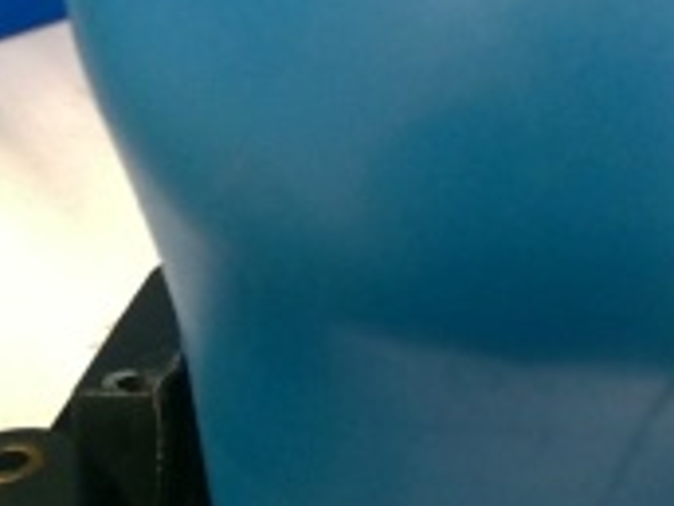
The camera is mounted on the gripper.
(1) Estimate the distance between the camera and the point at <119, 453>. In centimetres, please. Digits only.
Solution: 7.7
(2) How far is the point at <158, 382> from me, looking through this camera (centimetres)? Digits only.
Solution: 7.9
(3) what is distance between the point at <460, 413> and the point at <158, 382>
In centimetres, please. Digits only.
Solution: 4.0
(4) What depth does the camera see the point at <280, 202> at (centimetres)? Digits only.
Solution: 4.3
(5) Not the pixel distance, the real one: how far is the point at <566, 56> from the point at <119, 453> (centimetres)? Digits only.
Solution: 5.5
